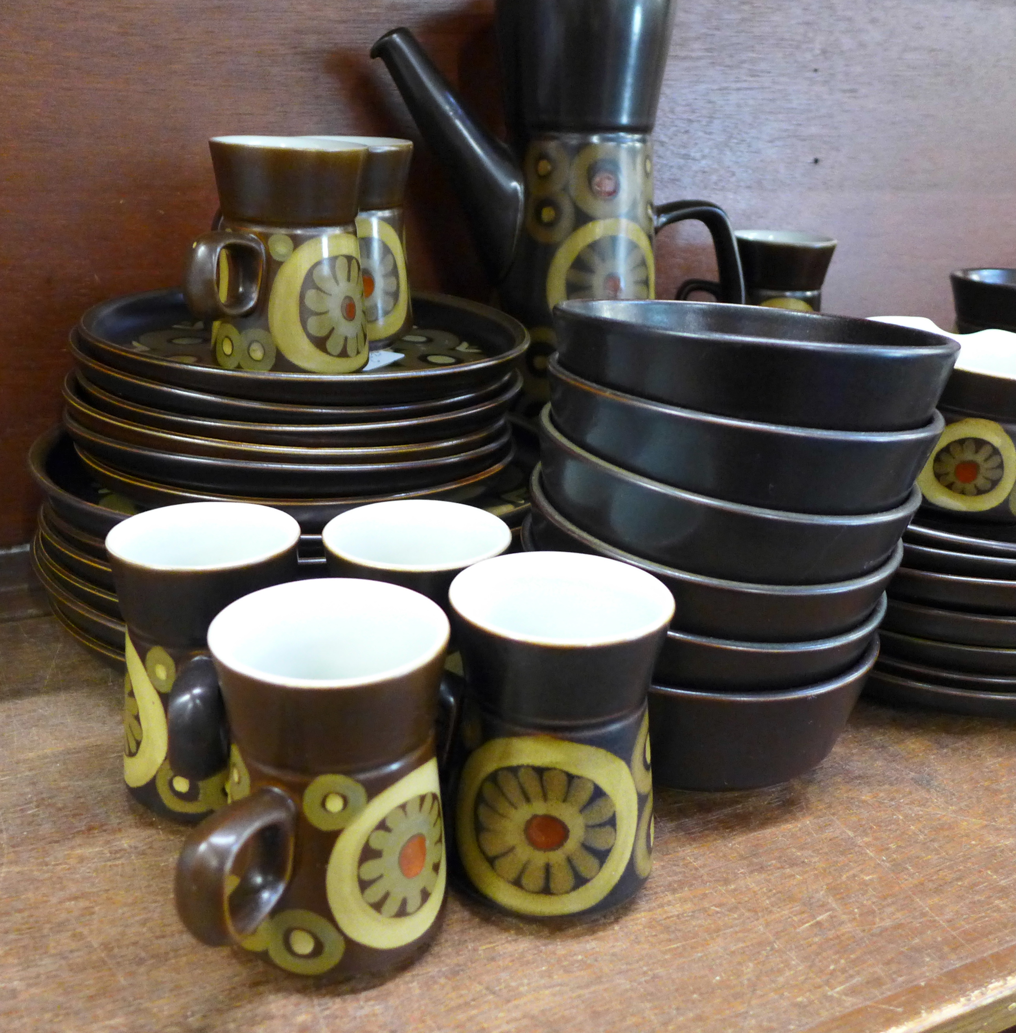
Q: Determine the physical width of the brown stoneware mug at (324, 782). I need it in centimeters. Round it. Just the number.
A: 7
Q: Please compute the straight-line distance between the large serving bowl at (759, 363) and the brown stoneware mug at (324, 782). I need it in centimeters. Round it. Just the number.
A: 20
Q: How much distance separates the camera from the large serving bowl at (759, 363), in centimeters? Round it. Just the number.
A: 53
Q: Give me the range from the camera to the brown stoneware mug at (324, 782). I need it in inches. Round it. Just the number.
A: 20
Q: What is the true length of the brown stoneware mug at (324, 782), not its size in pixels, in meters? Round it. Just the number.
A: 0.13
